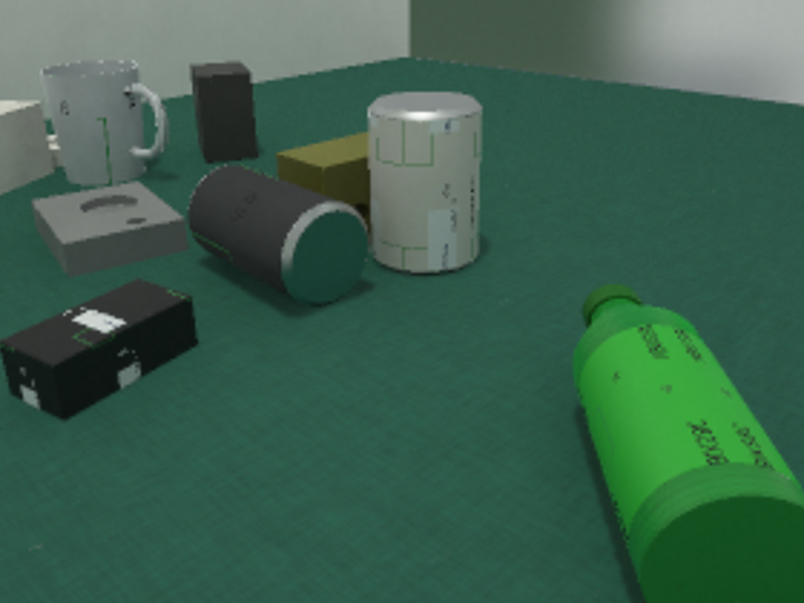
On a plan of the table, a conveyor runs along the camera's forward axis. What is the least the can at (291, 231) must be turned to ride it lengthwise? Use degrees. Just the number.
42

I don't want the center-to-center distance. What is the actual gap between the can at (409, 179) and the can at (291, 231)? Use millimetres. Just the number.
25

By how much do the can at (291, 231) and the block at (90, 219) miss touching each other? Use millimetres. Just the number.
26

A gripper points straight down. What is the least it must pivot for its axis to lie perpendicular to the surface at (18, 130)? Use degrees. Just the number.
90

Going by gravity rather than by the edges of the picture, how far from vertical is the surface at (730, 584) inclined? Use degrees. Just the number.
0

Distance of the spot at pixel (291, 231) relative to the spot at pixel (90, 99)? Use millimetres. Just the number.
345

